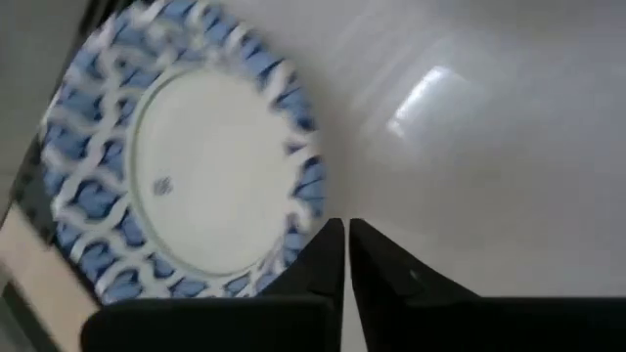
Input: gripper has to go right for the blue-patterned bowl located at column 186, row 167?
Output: Nope.
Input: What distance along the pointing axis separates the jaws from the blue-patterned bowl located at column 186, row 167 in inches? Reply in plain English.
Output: 3.9 inches along the approach axis.
